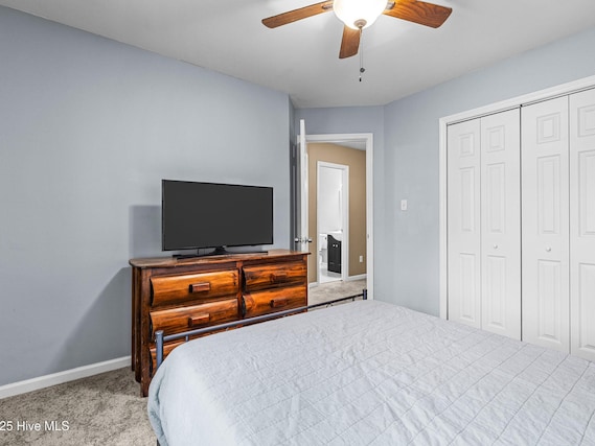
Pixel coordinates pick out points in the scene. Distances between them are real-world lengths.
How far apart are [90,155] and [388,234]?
9.86 ft

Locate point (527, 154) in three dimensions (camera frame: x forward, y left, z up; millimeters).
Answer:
(2611, -1913, 573)

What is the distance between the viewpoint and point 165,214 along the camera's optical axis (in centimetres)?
243

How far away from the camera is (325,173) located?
22.9 feet

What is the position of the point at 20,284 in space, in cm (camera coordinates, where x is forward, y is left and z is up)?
(219, 181, -40)

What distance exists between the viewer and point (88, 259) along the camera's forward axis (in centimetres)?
240

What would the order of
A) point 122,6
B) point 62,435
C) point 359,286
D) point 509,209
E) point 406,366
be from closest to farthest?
point 406,366 → point 62,435 → point 122,6 → point 509,209 → point 359,286

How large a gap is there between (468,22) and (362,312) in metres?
2.12

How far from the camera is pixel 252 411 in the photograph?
3.01 feet

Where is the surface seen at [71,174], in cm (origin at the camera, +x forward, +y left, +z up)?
(235, 159, 34)

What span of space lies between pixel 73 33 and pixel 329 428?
2943 mm

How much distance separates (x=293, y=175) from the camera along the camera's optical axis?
3.70 metres

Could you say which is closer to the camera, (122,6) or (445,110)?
(122,6)

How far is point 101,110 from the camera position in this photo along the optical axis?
246 centimetres

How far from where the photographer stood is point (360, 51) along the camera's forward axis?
2615 mm

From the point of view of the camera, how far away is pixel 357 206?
5.93 metres

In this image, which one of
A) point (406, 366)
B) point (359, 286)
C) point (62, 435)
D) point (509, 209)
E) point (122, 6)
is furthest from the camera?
point (359, 286)

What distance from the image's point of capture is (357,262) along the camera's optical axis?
5.98 m

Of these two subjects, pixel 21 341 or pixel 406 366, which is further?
pixel 21 341

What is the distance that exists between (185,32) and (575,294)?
347 centimetres

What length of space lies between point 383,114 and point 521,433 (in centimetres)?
360

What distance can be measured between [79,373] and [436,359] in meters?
2.43

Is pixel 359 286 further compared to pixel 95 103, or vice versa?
pixel 359 286
